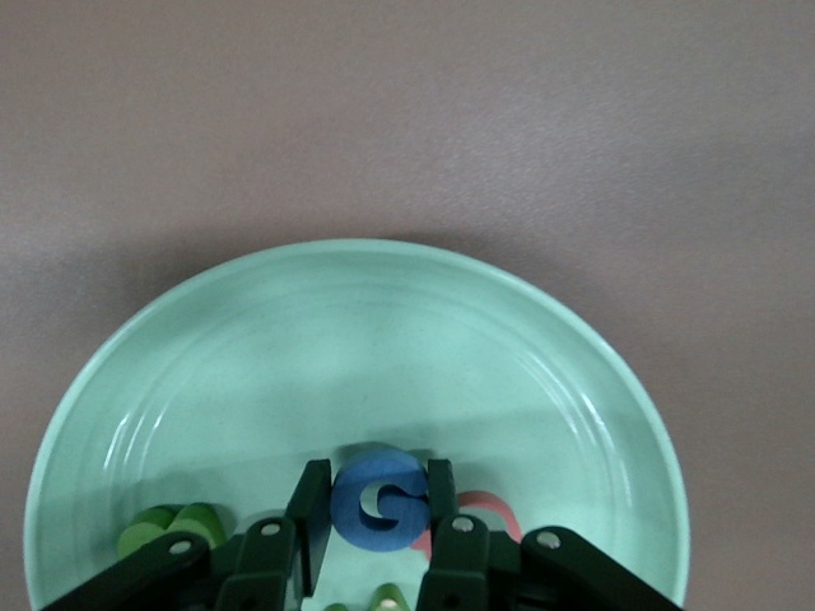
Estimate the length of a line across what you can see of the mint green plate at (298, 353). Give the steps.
True size ≈ 17.4 cm
Edges: (50, 425), (659, 419)
Size in the image = √((659 − 50)² + (425 − 419)²) = 609 px
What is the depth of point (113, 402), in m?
0.15
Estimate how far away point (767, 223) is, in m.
0.16
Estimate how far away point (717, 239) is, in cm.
15.9
